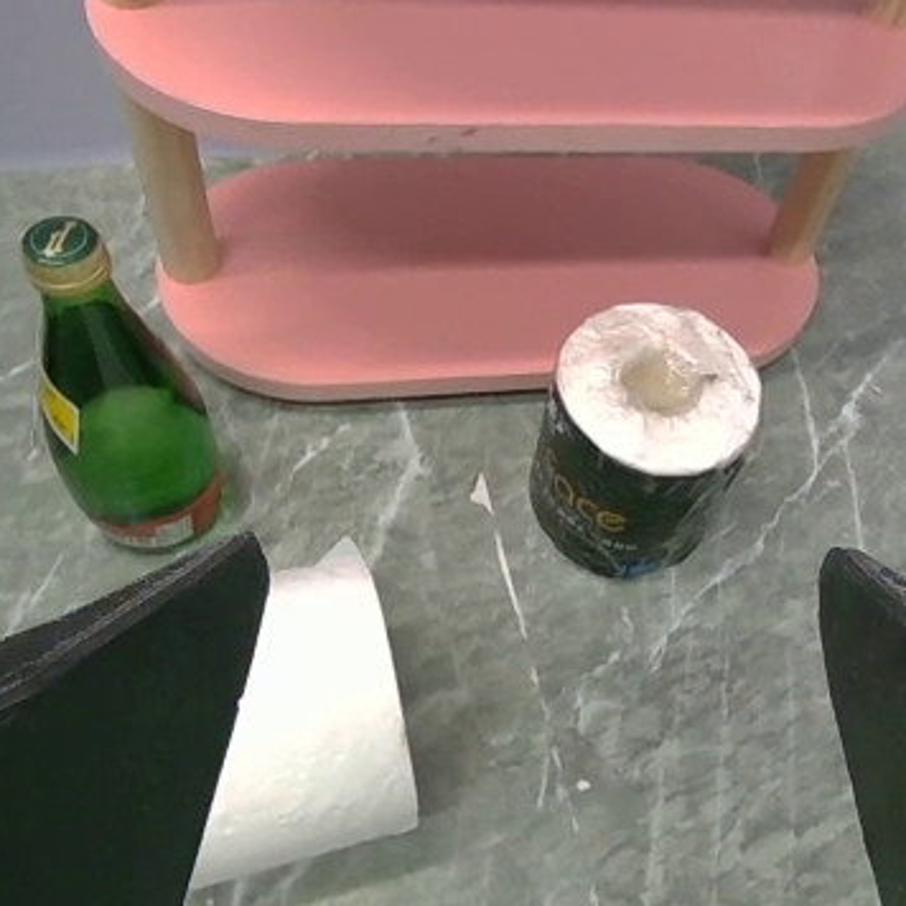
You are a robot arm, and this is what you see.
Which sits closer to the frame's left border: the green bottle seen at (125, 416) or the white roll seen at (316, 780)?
the green bottle
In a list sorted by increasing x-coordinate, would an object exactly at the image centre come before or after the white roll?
after
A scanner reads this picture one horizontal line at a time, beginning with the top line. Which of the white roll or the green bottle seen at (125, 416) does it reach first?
the green bottle
